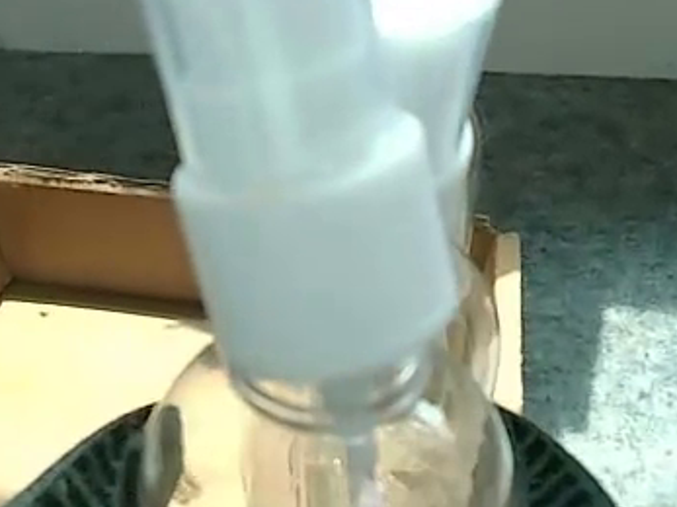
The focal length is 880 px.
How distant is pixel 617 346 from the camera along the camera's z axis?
0.812 ft

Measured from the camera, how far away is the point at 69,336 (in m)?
0.245

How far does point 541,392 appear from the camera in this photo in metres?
0.235

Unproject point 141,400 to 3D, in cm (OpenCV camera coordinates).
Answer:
(-5.2, 3.9, 22.9)

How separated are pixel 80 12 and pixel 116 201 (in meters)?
0.144

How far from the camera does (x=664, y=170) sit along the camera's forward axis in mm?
306

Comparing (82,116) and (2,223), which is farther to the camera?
(82,116)

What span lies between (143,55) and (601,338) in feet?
0.715

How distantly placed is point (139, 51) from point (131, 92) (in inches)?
1.16

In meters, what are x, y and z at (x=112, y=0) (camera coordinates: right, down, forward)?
(-0.091, -0.101, 0.349)

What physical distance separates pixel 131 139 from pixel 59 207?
2.94 inches

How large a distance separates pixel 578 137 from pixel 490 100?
3.7 centimetres

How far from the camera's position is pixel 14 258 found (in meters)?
0.256

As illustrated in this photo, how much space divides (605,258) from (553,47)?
4.26 inches

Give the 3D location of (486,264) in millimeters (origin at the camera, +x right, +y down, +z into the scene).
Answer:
(36, 3, 218)

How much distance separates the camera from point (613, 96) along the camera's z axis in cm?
34.0

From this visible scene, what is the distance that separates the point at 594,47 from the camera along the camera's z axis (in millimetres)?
344

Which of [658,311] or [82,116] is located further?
[82,116]

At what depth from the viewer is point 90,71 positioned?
0.353 meters

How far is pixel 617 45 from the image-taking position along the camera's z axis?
34.2 centimetres
